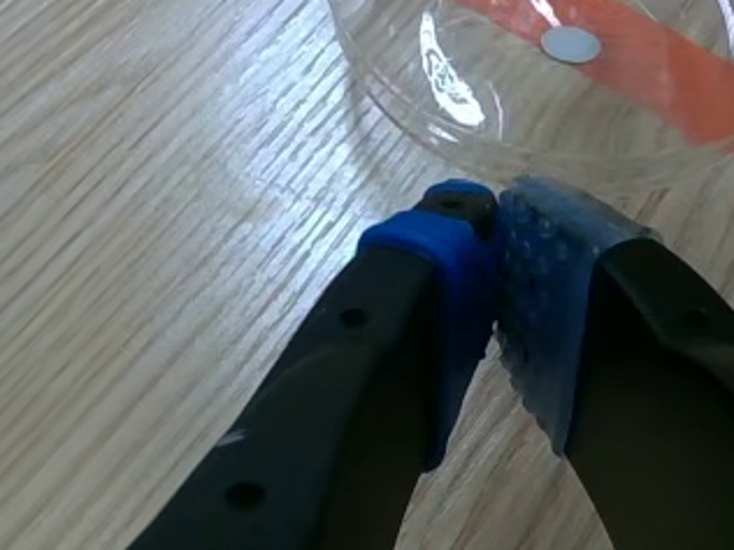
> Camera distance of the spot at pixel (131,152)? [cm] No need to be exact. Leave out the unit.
18
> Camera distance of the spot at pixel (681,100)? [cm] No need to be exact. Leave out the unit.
17
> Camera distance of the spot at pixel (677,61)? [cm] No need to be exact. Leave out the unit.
18
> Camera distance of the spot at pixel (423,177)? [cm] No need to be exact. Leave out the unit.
17
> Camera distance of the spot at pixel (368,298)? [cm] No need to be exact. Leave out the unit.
10
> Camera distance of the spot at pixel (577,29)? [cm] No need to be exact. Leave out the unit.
18
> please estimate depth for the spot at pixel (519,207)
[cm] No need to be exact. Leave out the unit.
12
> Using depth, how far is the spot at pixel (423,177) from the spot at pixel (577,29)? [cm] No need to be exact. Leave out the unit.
5
